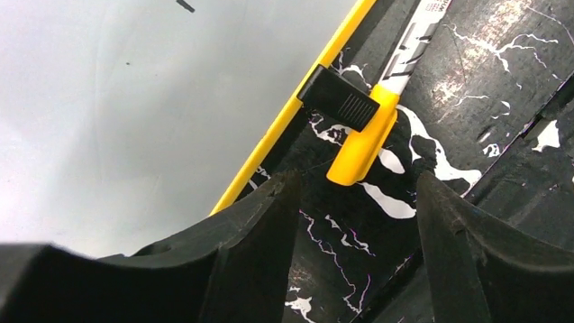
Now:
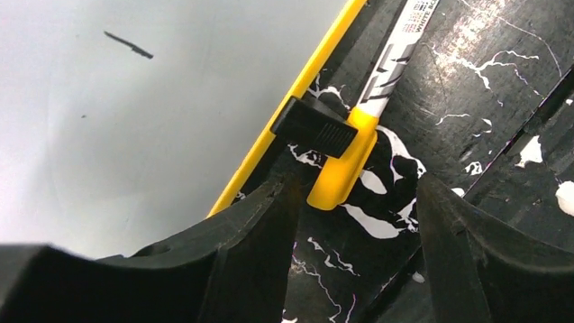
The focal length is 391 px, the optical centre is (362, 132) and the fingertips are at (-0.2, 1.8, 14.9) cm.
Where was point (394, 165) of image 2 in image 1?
[412, 144]
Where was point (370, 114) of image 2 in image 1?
[392, 91]
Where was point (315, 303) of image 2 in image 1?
[330, 282]
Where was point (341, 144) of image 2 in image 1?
[364, 118]
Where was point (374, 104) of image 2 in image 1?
[396, 81]
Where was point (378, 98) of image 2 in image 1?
[400, 76]
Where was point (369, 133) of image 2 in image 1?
[389, 111]
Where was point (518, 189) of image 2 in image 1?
[535, 174]
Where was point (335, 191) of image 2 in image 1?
[355, 167]
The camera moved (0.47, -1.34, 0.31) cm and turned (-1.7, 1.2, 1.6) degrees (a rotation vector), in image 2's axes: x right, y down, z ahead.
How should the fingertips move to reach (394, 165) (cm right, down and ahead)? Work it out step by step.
In image 1: (412, 144)
Lens distortion: small
Without the rotation = (412, 144) rotated by (1.7, -1.2, -1.6) degrees = (404, 131)
Shift in y = 131 - 165 = -34 px
Pixels from centre = 131 - 132 = -1 px
Depth = (focal length * move down - pixels from centre * move ahead) / shift = (391 * (-1.34) - (-1) * 0.31) / (-34) = (-523.94 - (-0.31)) / (-34) = -523.63 / (-34) = 15.4 cm
Right of the camera = (x - centre x) * depth / focal length = (394 - 362) * 15.4 / 391 = 1.3 cm
Down from the camera = (y - centre y) * depth / focal length = (165 - 132) * 15.4 / 391 = 1.3 cm
Offset = (right, down, depth) - fingertips = (1.3, 1.3, 15.4) - (-0.2, 1.8, 14.9) = (1.5, -0.5, 0.5) cm
Between the fingers? maybe
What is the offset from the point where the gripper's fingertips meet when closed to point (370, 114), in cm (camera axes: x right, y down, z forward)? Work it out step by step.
In image 1: (392, 91)
Lens distortion: small
Without the rotation = (392, 91) rotated by (1.7, -1.2, -1.6) degrees = (383, 79)
Shift in y = 79 - 114 = -35 px
Pixels from centre = 79 - 132 = -53 px
Depth = (focal length * move down - pixels from centre * move ahead) / shift = (391 * (-1.34) - (-53) * 0.31) / (-35) = (-523.94 - (-16.43)) / (-35) = -507.51 / (-35) = 14.5 cm
Right of the camera = (x - centre x) * depth / focal length = (370 - 362) * 14.5 / 391 = 0.3 cm
Down from the camera = (y - centre y) * depth / focal length = (114 - 132) * 14.5 / 391 = -0.7 cm
Offset = (right, down, depth) - fingertips = (0.3, -0.7, 14.5) - (-0.2, 1.8, 14.9) = (0.5, -2.5, -0.4) cm
Between the fingers? no
